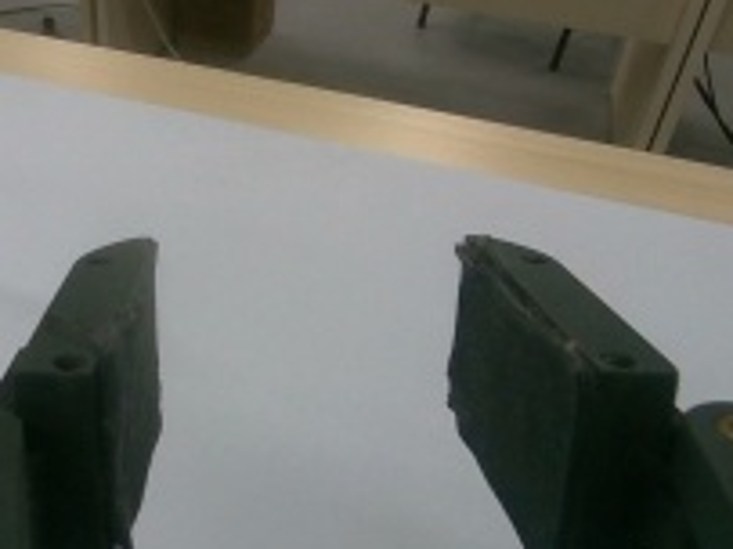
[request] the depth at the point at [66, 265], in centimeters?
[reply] About 26 centimeters.
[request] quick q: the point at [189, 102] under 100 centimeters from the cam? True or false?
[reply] True.
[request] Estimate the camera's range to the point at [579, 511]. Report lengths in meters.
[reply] About 0.08 meters.
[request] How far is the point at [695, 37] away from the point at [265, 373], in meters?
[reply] About 1.46 meters.
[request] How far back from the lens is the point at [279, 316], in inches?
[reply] About 10 inches.
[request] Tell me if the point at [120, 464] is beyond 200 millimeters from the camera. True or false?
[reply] False.
